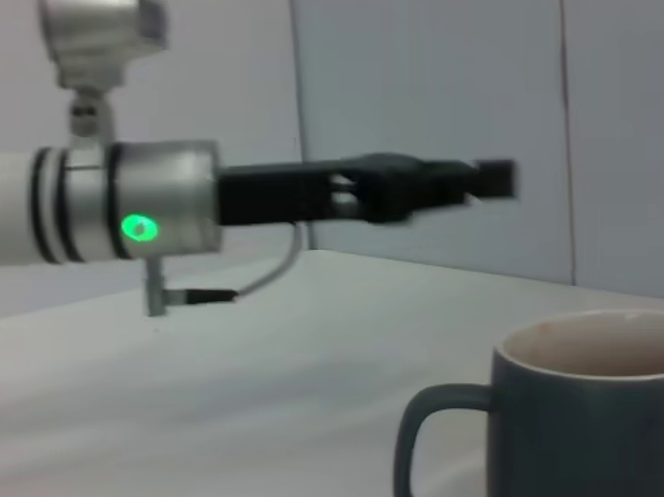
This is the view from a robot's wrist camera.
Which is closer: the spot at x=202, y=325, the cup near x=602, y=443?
The cup near x=602, y=443 is closer.
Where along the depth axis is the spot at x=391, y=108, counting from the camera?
It's 83.5 centimetres away.
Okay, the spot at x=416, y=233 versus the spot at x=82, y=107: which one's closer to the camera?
The spot at x=82, y=107.
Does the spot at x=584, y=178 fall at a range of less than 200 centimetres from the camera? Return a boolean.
True
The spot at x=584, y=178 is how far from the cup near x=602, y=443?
They're about 44.6 centimetres apart.
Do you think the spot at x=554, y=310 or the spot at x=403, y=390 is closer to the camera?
Pretty sure it's the spot at x=403, y=390.
